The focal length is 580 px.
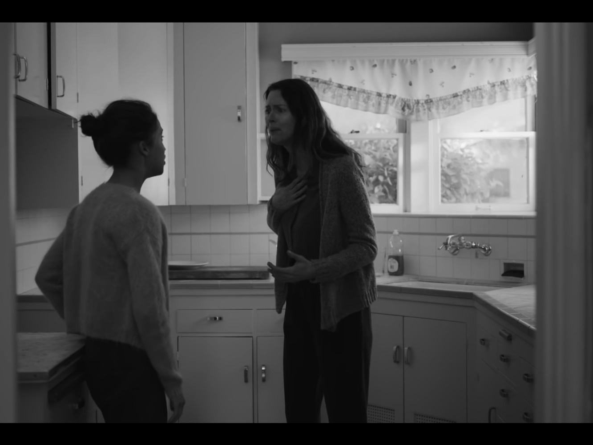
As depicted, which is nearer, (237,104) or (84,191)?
(84,191)

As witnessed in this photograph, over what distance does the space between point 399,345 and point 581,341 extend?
1923 millimetres

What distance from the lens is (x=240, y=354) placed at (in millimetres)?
2726

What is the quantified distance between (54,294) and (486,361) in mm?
1645

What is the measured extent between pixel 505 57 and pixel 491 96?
0.74 ft

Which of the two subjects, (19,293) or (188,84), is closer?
(19,293)

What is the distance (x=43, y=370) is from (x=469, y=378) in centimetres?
196

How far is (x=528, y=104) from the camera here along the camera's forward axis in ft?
10.9

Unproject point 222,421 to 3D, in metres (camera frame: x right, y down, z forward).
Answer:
(-0.34, 0.93, 2.71)

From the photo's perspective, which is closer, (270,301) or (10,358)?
(10,358)

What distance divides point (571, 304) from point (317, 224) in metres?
0.94

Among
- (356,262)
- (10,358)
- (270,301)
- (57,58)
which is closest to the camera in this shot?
(10,358)

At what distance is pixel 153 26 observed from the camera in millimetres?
2836

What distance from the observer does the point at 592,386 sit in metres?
0.83

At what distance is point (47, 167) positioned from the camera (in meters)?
2.20

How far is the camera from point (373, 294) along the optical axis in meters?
1.68

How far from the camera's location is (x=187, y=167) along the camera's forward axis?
10.2ft

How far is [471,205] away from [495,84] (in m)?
0.69

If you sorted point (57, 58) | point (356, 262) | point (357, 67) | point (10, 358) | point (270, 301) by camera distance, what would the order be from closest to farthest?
point (10, 358) → point (356, 262) → point (57, 58) → point (270, 301) → point (357, 67)

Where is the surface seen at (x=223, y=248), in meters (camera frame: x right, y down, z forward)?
(-0.43, 0.16, 3.43)

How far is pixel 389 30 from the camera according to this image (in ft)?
11.1

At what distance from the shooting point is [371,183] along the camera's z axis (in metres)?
3.45

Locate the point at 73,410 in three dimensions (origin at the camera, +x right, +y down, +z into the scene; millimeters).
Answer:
(-461, 390, 1195)
